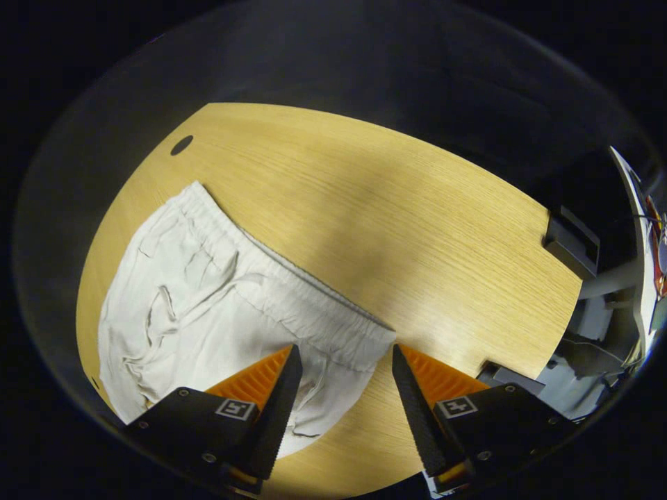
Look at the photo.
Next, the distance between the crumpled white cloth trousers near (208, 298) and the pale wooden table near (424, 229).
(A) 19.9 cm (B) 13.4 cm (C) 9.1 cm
(A) 19.9 cm
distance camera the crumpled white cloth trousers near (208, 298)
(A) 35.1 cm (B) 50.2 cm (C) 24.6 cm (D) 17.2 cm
(D) 17.2 cm
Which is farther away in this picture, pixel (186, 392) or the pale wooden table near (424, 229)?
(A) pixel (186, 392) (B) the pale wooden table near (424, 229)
(B) the pale wooden table near (424, 229)
